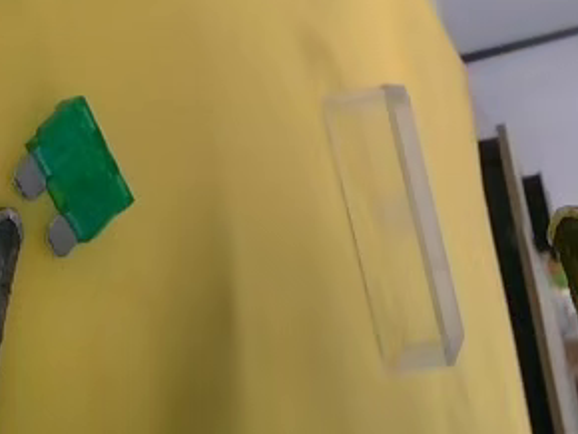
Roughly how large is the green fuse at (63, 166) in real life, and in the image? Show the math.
Real size: about 1.8 cm
Opposite edges: (39, 123), (101, 232)
Size in the image = sqrt((101 - 39)^2 + (232 - 123)^2) = 125 px
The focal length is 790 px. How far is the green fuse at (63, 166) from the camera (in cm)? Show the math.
Depth = focal length * real size / size in the image = 790 * 1.8 / 125 = 11.4 cm
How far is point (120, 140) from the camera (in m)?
0.131
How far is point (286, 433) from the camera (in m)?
0.163
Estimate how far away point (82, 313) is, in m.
0.110
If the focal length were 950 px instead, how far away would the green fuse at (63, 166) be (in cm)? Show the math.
Depth = focal length * real size / size in the image = 950 * 1.8 / 125 = 13.7 cm
